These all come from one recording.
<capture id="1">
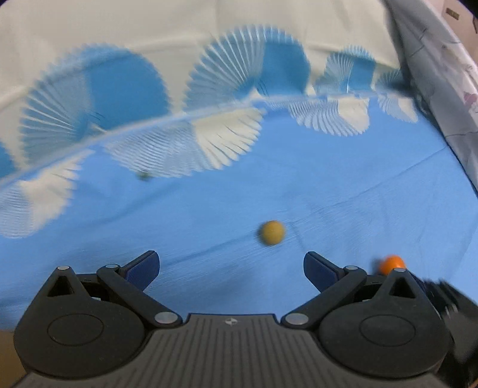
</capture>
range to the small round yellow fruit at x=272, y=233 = 9.3 inches
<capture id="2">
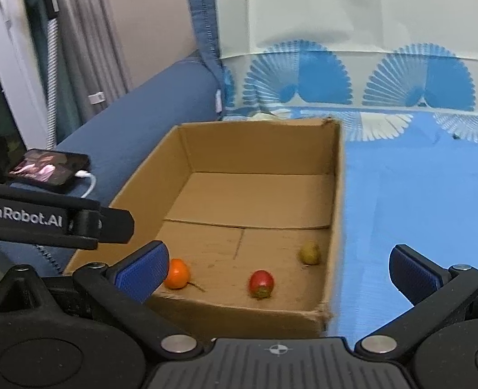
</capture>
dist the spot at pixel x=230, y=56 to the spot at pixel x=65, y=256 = 23.7 inches
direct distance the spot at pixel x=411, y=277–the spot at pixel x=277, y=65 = 28.7 inches
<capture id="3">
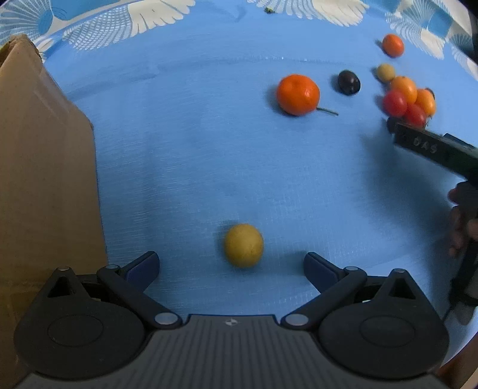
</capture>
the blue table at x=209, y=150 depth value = 6.9 inches
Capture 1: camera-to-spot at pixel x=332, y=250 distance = 9.4 inches
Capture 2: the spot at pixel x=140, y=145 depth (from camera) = 22.0 inches
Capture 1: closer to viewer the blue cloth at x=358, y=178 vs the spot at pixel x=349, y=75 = The blue cloth at x=358, y=178
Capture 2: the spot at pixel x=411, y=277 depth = 4.1 inches
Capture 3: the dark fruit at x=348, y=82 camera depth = 7.2 inches
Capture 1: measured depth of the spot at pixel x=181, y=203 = 10.5 inches
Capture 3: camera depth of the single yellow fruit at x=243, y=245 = 5.5 inches
